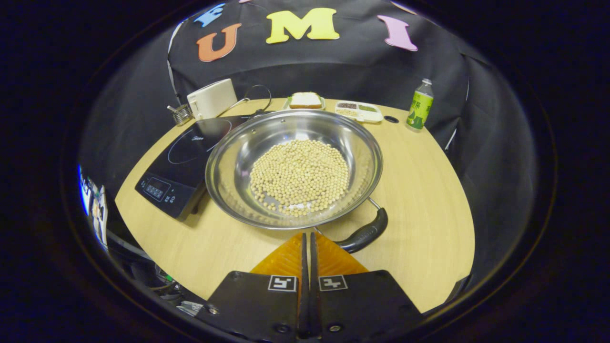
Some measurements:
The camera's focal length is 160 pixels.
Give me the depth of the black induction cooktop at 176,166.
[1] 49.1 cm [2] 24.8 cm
2
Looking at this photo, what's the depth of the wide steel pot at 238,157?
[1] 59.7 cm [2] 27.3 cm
2
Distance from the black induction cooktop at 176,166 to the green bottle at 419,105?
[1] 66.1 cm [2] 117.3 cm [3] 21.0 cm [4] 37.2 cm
1
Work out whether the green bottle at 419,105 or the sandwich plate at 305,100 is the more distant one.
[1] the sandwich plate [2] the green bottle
1
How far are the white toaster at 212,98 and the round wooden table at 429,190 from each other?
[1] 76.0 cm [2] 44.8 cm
1
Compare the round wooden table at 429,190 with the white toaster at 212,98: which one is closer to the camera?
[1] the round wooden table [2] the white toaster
1
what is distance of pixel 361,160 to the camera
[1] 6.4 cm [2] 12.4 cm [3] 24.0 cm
3
